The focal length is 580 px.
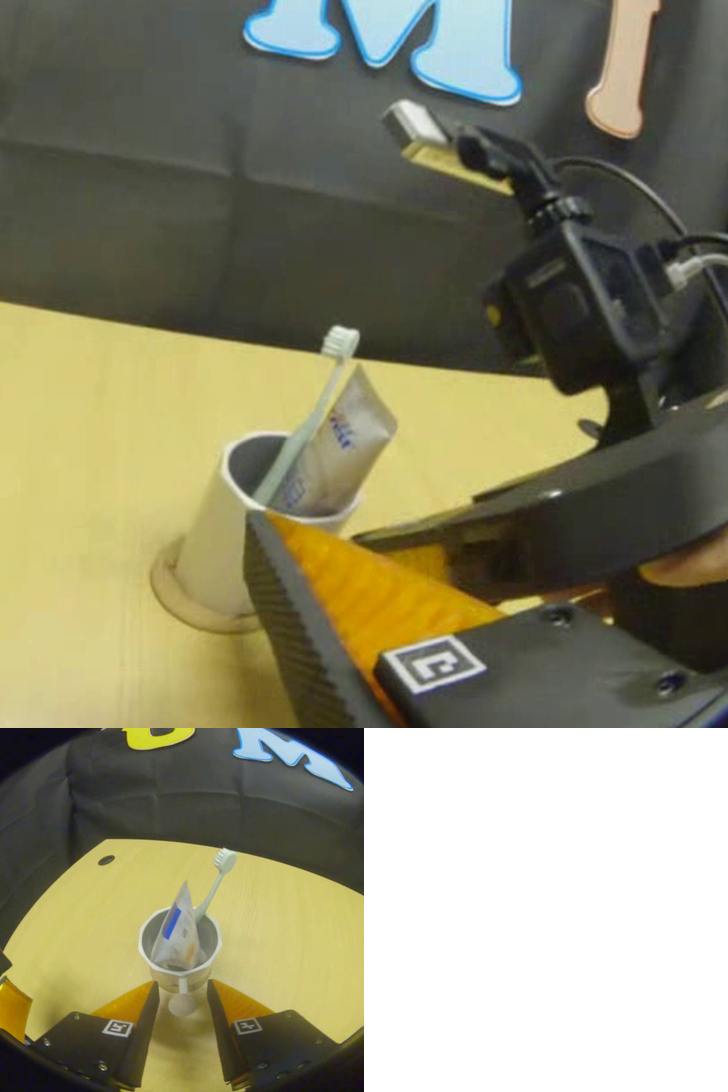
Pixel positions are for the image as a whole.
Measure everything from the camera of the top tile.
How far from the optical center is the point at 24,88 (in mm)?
568

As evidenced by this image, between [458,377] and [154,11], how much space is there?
70.9cm

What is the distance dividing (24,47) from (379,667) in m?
0.814

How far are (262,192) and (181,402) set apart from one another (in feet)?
1.295

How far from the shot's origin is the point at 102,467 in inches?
16.33

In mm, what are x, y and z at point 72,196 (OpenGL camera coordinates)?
(-388, 260, -671)

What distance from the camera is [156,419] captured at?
0.504 metres

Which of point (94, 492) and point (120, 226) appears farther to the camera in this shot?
point (120, 226)

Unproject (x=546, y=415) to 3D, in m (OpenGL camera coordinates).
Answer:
(0.269, -0.090, -0.798)

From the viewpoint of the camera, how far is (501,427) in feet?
2.357

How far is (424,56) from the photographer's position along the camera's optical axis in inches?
29.22

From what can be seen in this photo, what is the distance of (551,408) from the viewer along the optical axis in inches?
32.53

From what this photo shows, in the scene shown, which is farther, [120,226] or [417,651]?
[120,226]

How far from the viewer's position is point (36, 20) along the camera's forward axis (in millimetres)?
527

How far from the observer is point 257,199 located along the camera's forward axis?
772mm

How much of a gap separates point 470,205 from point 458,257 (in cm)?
9.5
